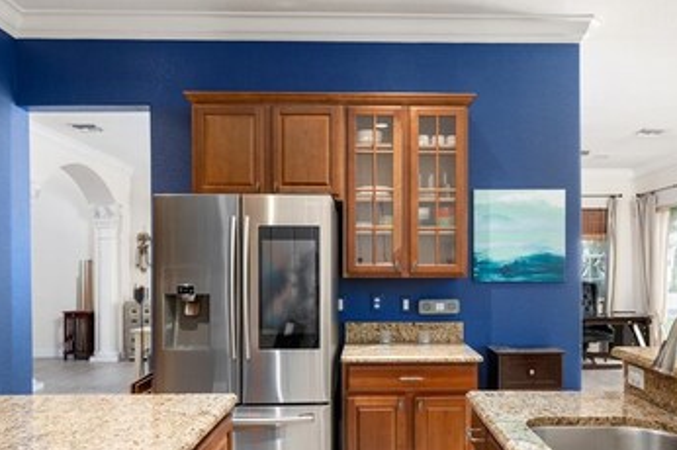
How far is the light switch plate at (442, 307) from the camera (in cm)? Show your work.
Edge pixels: (417, 307), (460, 307)
Actual size ~ 28.7 cm
Size in the image = 460 - 417 = 43 px
Focal length ~ 540 px
Distance from the camera = focal length * actual size / size in the image = 540 * 28.7 / 43 = 360.4 cm
